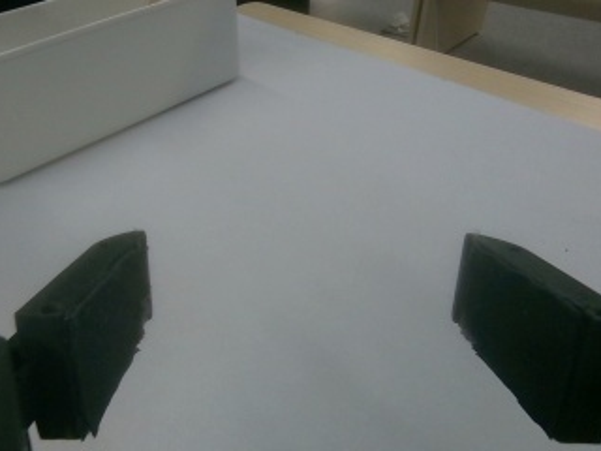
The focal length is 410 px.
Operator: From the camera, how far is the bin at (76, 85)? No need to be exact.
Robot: Estimated at 0.31 meters.
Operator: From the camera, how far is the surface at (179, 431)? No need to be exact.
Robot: Estimated at 0.19 meters.
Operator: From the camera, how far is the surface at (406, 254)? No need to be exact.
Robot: Estimated at 0.26 meters.
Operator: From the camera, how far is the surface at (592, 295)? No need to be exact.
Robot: Estimated at 0.07 meters.
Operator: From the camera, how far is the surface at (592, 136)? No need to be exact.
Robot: Estimated at 0.34 meters.
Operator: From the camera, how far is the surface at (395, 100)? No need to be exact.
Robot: Estimated at 0.38 meters.
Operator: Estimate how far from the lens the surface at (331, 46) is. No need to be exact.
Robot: The camera is 0.47 meters from the surface at (331, 46).
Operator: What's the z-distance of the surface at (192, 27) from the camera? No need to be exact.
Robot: The depth is 0.35 meters.
